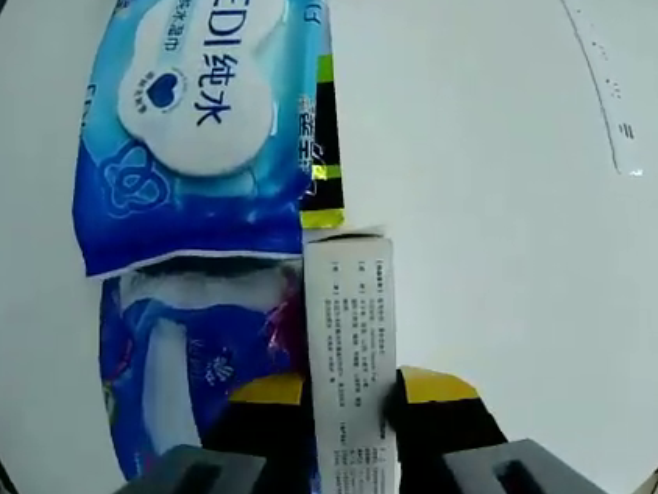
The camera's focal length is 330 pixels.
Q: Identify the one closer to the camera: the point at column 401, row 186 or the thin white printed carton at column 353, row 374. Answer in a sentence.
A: Between the thin white printed carton at column 353, row 374 and the point at column 401, row 186, the nearer to the camera turns out to be the thin white printed carton at column 353, row 374.
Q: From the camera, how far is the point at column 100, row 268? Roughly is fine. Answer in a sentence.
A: In camera coordinates, the point at column 100, row 268 has a depth of 11 centimetres.
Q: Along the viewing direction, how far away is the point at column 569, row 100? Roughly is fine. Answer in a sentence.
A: The camera sees the point at column 569, row 100 at a depth of 19 centimetres.
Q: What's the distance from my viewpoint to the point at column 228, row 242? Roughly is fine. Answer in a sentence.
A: The camera's distance to the point at column 228, row 242 comes out to 12 centimetres.
